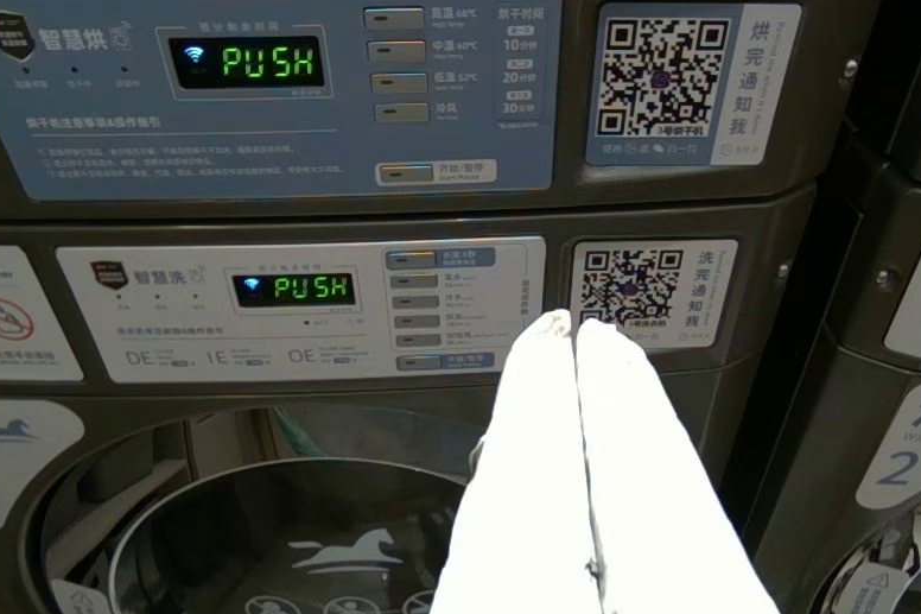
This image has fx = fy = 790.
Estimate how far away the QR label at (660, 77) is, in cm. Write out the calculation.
Actual span ≈ 6.3 cm
Edge pixels: (599, 77), (719, 77)
Span in the image = 719 − 599 = 120 px
Distance = focal length × actual span / span in the image = 790 × 6.3 / 120 = 41.5 cm
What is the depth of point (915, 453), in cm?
62.3
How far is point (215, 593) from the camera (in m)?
0.738
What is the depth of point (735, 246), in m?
0.484
